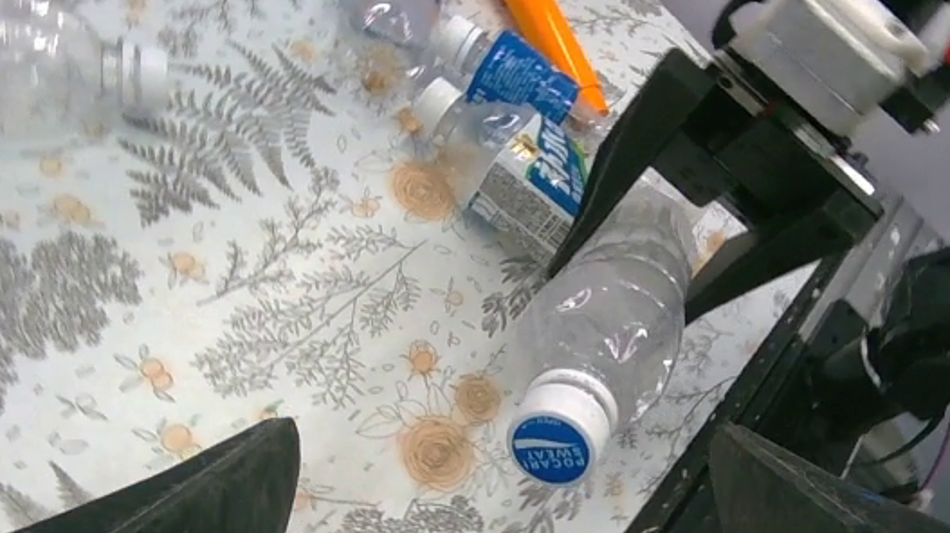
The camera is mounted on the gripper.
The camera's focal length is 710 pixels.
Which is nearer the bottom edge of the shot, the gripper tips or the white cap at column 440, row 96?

the gripper tips

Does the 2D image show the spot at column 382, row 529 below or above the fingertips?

below

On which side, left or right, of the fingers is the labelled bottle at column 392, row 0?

left

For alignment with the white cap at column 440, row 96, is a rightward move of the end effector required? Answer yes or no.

no

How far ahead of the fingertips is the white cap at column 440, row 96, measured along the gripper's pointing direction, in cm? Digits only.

30.9

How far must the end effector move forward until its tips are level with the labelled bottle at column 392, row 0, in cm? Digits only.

34.5

